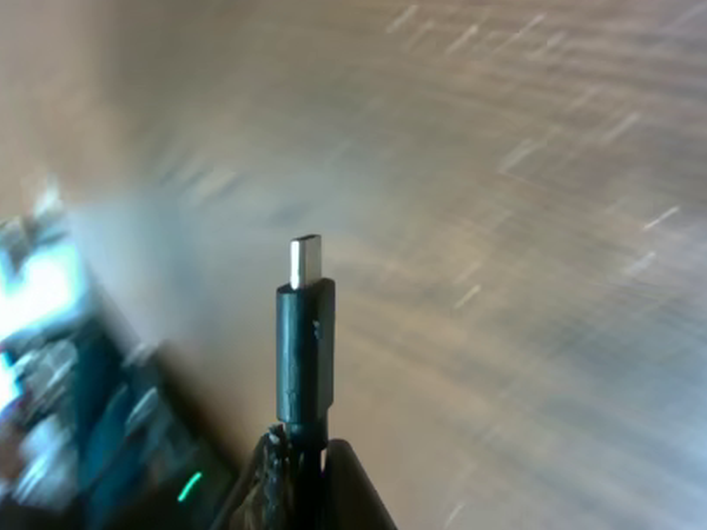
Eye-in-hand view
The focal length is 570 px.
In the depth comparison of the spot at pixel x=445, y=254 and the spot at pixel x=296, y=421, the closer one is the spot at pixel x=296, y=421.
The spot at pixel x=678, y=195 and the spot at pixel x=634, y=516 differ in depth, and the closer of them is the spot at pixel x=678, y=195.
From where the picture was taken, the spot at pixel x=447, y=489 is about 192 millimeters away.
In the real scene, the spot at pixel x=296, y=421 and the spot at pixel x=634, y=516 are separated by 93 millimeters, point to point.
The camera's distance to the spot at pixel x=134, y=148 comes out to 359 millimeters.
The direct distance between the spot at pixel x=447, y=489 and the spot at pixel x=678, y=195 works out to 127 millimeters.
The spot at pixel x=506, y=318 is at a depth of 145 millimeters.
A straight line from the spot at pixel x=445, y=254 to the spot at pixel x=134, y=148 would be 274 millimeters long.
